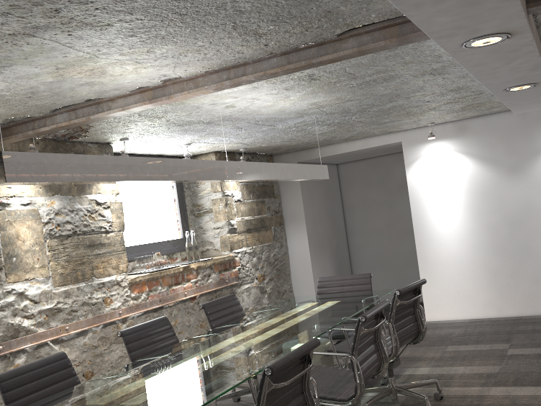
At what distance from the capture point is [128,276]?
5.10m

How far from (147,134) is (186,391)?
2719mm

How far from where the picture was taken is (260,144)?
656 cm

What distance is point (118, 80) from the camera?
10.4 ft

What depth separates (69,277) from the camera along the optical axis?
14.9ft

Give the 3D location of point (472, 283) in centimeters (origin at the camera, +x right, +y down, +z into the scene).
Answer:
(218, 87, 683)

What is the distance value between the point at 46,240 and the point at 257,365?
2137mm

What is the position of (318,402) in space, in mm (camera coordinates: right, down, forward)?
(212, 882, 2790)

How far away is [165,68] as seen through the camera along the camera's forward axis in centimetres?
307

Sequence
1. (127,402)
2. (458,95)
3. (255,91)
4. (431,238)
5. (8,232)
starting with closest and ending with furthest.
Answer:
(127,402)
(255,91)
(8,232)
(458,95)
(431,238)

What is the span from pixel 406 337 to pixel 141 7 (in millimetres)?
2766

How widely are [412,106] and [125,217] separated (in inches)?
106

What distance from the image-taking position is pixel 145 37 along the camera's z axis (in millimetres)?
2564

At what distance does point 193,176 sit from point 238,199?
3.50 meters

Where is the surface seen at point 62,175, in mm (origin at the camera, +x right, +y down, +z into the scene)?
(-812, -107, 2513)

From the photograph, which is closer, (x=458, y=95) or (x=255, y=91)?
(x=255, y=91)

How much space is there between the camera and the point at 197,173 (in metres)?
3.38

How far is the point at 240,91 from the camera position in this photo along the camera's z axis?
3822 mm

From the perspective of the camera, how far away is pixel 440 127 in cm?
693

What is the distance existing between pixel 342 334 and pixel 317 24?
2.60m

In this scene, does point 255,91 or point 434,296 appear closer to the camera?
point 255,91

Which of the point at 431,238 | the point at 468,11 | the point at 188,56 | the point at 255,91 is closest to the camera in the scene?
the point at 468,11

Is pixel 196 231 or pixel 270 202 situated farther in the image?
pixel 270 202
